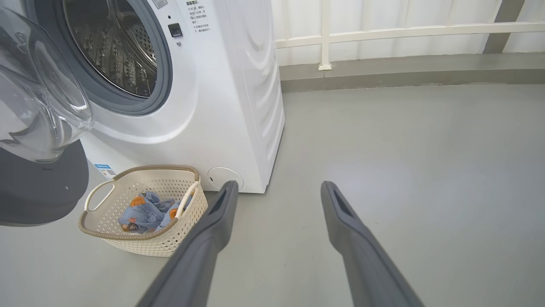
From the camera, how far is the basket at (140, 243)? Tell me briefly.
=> 43.4 centimeters.
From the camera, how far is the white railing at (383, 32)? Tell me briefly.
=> 100.4 centimeters.
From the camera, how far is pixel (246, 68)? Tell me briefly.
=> 44.9 centimeters.
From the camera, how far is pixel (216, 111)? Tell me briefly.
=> 44.5 centimeters.
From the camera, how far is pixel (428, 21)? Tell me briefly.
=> 94.9 centimeters.
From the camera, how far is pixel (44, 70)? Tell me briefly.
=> 32.2 centimeters.
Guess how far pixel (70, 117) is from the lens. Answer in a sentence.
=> It's roughly 34.0 centimeters from the lens.
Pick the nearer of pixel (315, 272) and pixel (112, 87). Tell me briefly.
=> pixel (315, 272)
